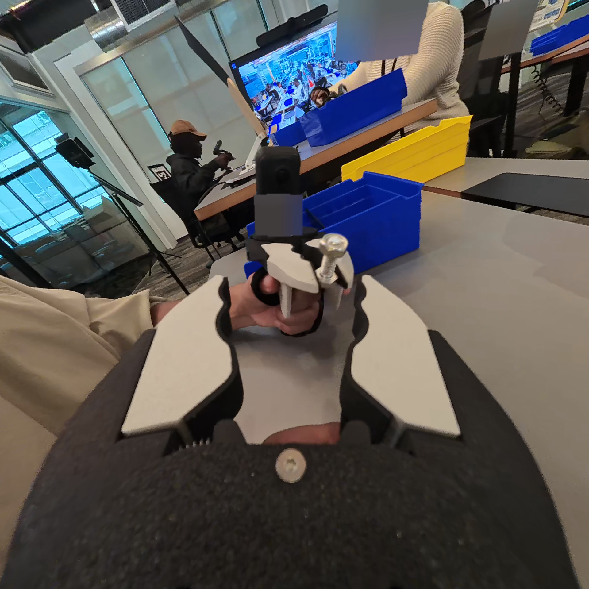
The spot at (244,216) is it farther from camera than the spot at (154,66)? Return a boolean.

False

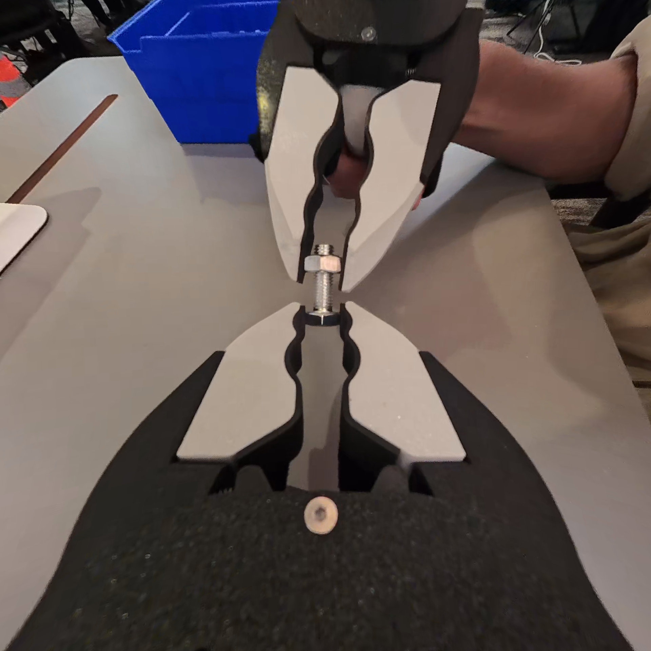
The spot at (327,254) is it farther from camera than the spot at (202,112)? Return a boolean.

False

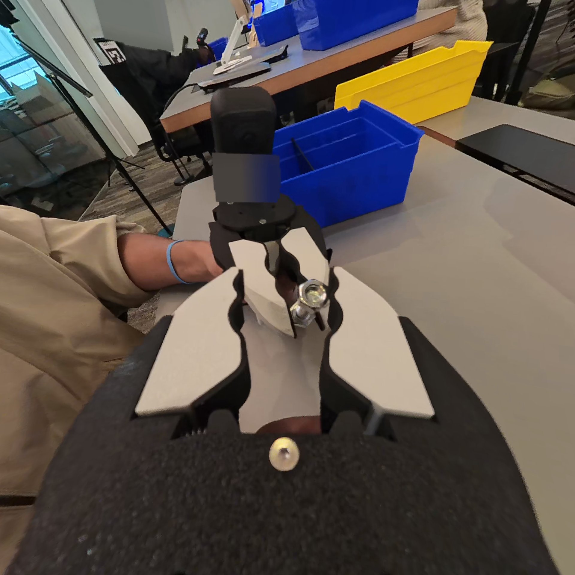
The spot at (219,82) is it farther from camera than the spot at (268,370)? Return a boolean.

True

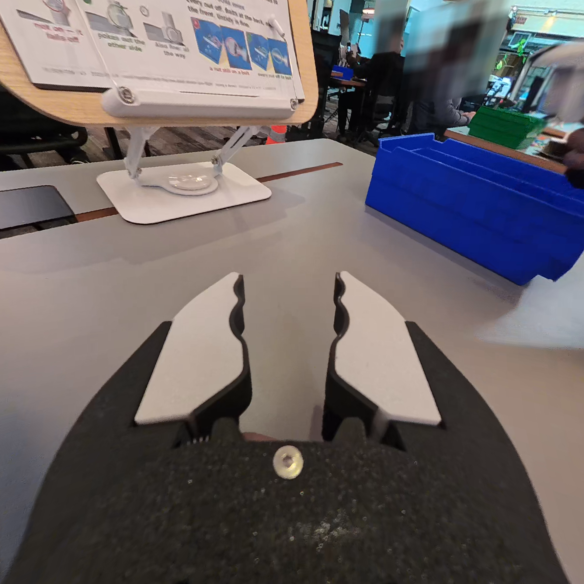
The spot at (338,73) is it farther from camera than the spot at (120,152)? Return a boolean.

True

